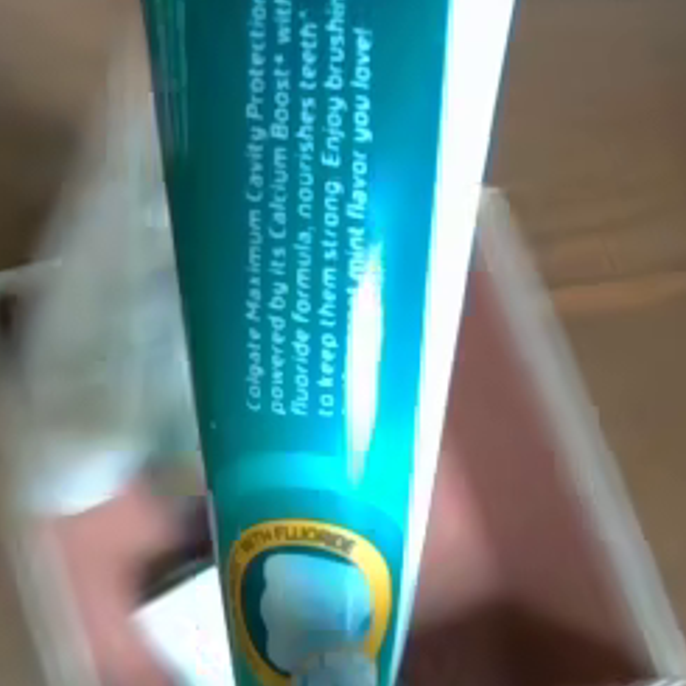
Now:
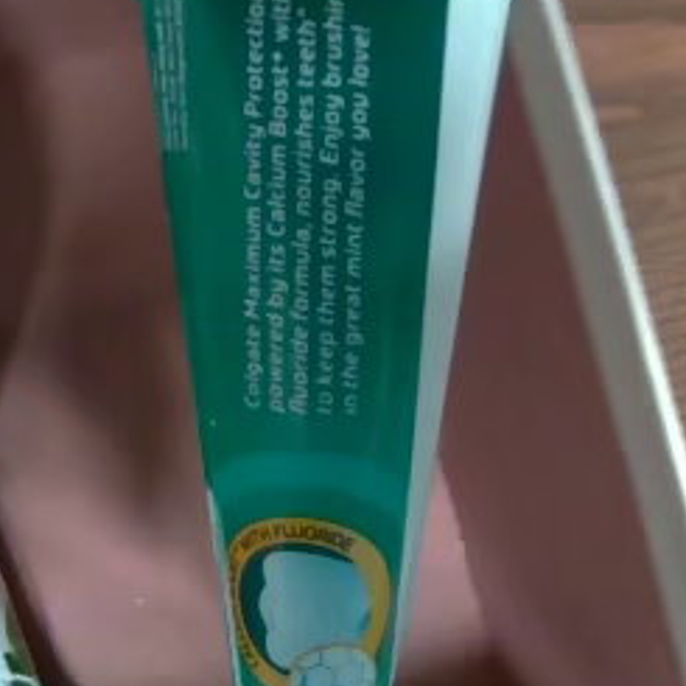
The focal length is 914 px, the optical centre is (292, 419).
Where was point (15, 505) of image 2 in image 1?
hidden
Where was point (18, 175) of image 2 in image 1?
hidden
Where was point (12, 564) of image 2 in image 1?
hidden
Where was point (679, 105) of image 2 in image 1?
[549, 331]
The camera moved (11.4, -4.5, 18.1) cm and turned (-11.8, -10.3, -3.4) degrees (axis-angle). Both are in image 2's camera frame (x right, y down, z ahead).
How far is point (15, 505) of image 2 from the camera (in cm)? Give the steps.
In image 1: hidden, so can't triangulate
Estimated depth: about 18.6 cm
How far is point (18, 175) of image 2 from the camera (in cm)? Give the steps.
In image 1: hidden, so can't triangulate
Estimated depth: about 19.1 cm
